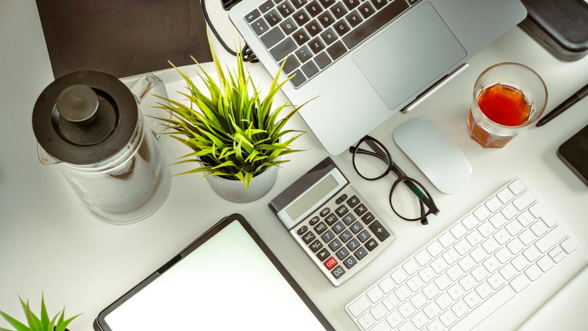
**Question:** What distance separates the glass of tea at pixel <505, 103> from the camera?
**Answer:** Roughly 87 centimeters

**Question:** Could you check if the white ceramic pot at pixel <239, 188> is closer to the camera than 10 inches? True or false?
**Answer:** False

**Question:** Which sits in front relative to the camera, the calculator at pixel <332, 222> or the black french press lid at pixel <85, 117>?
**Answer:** The black french press lid

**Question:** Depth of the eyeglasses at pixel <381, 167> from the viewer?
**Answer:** Roughly 86 centimeters

